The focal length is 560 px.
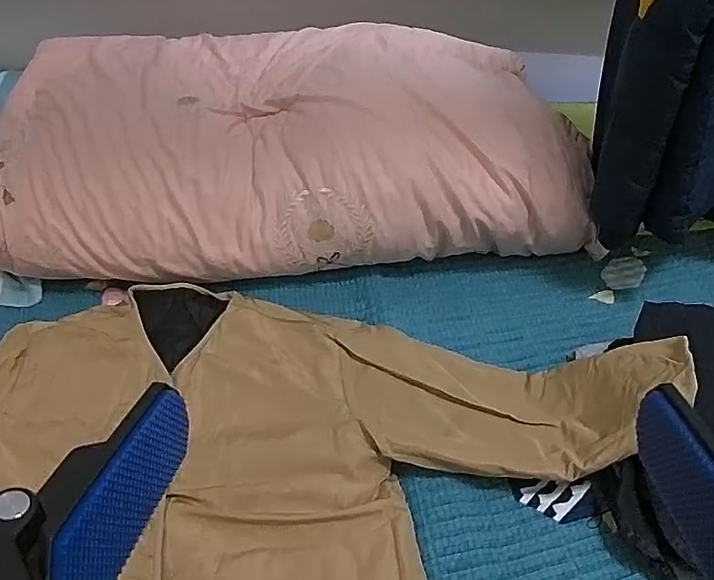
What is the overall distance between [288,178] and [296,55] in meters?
0.281

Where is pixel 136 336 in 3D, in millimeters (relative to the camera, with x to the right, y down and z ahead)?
(-278, 62, 669)

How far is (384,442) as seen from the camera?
52.9 cm

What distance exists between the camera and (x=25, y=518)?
0.231ft

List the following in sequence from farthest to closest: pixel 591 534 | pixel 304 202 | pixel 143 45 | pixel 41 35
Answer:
1. pixel 41 35
2. pixel 143 45
3. pixel 304 202
4. pixel 591 534

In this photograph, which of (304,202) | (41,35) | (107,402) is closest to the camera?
(107,402)

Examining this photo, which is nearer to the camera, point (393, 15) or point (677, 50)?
point (677, 50)

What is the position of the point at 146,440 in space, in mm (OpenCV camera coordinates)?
(-41, 30, 101)

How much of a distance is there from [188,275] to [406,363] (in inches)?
12.51

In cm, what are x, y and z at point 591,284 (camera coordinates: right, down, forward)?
(34.5, -0.4, 78.2)

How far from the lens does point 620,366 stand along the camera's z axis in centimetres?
53.4

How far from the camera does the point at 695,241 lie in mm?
859

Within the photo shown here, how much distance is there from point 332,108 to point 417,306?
29.1cm

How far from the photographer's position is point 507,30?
116.8cm

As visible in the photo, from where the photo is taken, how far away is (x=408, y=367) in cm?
63.2

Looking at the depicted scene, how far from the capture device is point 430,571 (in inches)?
18.15

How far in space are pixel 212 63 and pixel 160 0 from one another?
328 millimetres

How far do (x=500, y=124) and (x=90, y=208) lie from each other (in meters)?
0.570

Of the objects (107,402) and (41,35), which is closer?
(107,402)

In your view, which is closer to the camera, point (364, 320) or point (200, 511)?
point (200, 511)

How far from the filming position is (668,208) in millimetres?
619

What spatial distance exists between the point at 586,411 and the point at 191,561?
16.26 inches

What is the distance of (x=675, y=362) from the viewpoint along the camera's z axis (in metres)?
0.482
